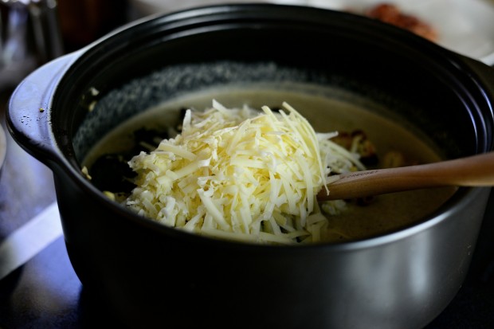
Which is farther away in this picture, the pot handle at column 36, row 109 or the surface at column 108, row 106?
Answer:
surface at column 108, row 106
What is the depth value of the surface at column 409, row 86 (centimeters)?
Answer:
64.7
Can you tell how far the surface at column 492, row 207 is from the camera (centimeters)?
Answer:
60.4
what is distance of the surface at column 236, row 64 to the camera
Give it in centimeters.
Answer:
69.1
Estimate the true distance between the surface at column 409, row 86 and the pot handle at column 36, row 109. Give it in centimeters.
Answer:
26.9
If you measured straight from the surface at column 236, row 64 to the surface at column 108, row 106 with a ruler, what would you get (centimeters)?
Answer:
11.0
